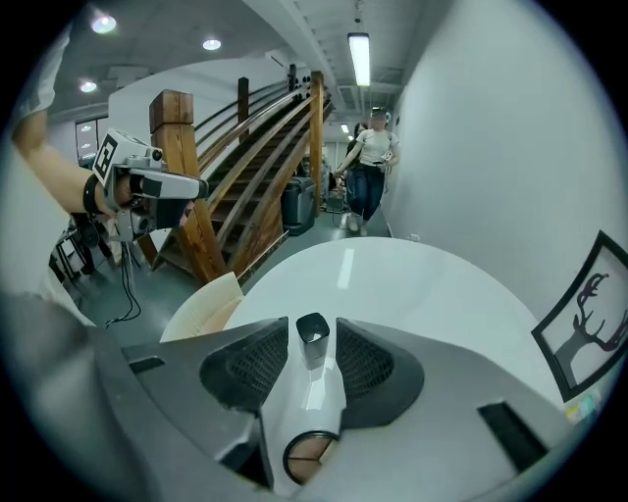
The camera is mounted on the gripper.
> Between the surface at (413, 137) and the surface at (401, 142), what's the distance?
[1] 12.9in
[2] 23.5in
[2] 23.5in
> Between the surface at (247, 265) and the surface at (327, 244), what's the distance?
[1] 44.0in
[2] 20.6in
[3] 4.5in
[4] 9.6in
[1] 44.0in
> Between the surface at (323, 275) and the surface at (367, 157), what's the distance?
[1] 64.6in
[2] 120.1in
[1] 64.6in
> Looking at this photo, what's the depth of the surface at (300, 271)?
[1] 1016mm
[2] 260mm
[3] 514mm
[2] 260mm
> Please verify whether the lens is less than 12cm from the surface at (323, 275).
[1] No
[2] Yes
[1] No
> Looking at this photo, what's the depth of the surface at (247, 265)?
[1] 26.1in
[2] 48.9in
[2] 48.9in
